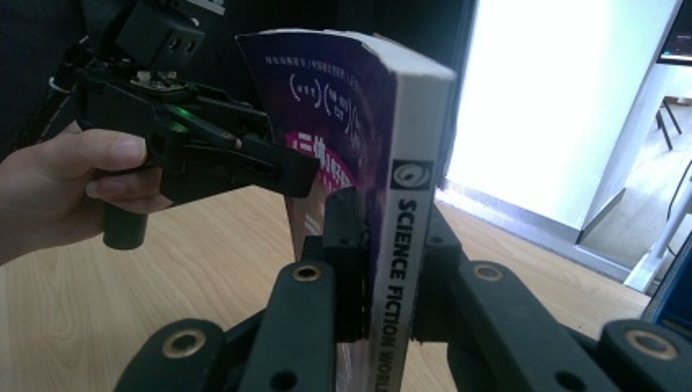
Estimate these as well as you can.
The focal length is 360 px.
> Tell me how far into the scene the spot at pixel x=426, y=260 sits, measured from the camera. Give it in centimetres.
~7.5cm.
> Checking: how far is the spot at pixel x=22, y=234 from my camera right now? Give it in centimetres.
~20.0cm.
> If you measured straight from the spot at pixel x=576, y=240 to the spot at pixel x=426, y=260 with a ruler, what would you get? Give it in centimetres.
~182.7cm.
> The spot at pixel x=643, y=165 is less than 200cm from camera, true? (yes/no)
No.
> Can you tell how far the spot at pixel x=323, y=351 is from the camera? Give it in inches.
~2.0in.
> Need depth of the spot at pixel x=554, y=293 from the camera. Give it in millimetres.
~400mm.
